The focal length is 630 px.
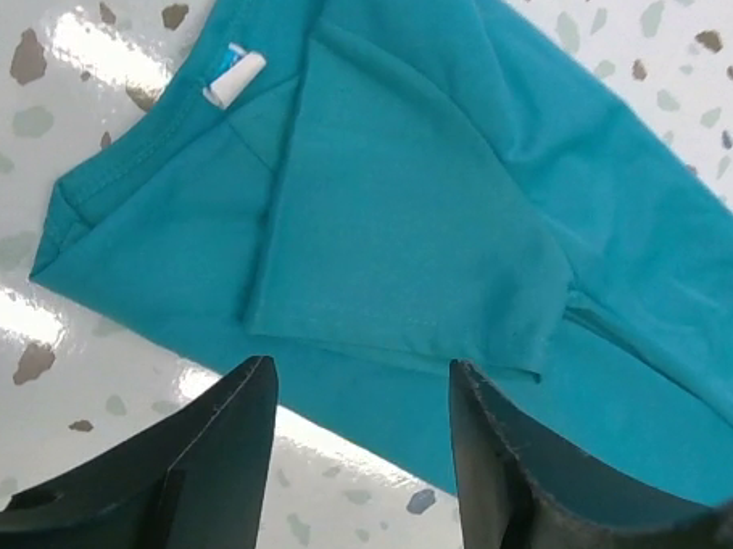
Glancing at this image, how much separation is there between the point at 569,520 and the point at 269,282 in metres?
0.225

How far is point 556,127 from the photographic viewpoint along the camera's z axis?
0.965 feet

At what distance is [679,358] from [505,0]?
0.719ft

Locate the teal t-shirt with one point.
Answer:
(418, 181)

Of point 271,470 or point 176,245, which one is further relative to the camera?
point 271,470

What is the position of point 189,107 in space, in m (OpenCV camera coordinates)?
(-0.072, -0.069, 0.259)

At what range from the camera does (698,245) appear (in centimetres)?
34.7

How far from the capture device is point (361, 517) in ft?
1.013

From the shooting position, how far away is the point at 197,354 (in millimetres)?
272

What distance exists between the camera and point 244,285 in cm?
27.3

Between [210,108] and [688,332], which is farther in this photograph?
[688,332]

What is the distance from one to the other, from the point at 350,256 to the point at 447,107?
0.265 feet

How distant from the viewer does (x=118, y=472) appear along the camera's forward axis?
0.083 m

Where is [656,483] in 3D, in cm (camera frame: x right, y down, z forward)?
(16.9, 12.2, 35.7)

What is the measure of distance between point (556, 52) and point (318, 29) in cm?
11.6

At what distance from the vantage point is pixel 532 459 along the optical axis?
8.5cm

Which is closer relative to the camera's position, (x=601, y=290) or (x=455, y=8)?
(x=455, y=8)

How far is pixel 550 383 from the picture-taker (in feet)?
1.057
